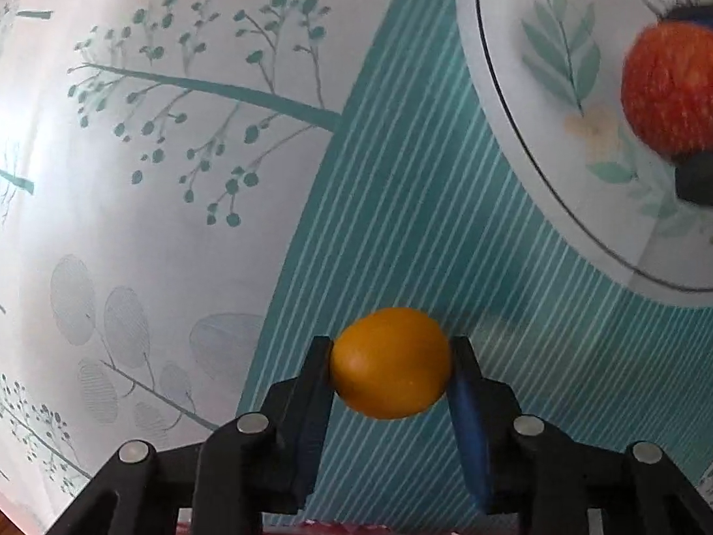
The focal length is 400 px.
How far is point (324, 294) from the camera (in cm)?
13.1
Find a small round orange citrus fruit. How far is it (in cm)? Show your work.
Location: (391, 361)
Edge pixels: (331, 373), (449, 353)
Size in pixels = √((449 - 331)² + (373 - 353)²) = 120 px
Real size ≈ 3.2 cm
Distance = focal length × real size / size in pixels = 400 × 3.2 / 120 = 10.7 cm
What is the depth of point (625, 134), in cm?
11.4
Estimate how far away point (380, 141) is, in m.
0.121
